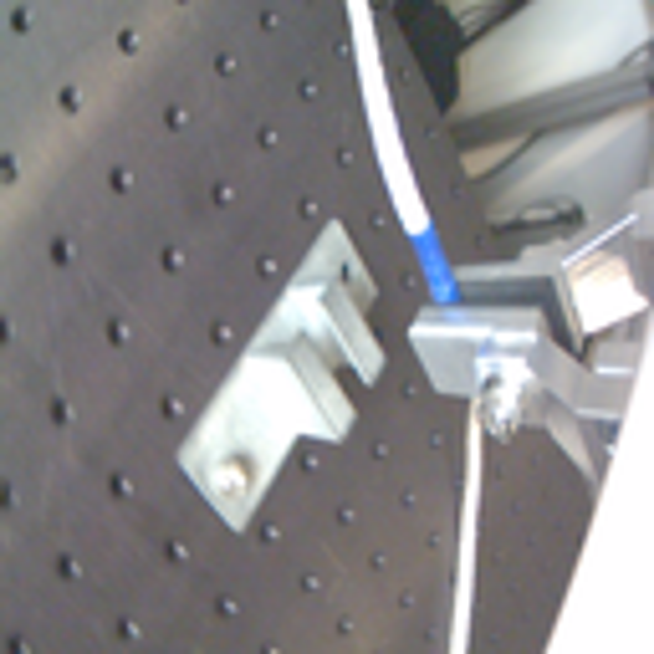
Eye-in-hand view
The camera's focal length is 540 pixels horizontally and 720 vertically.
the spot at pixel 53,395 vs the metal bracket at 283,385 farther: the metal bracket at 283,385
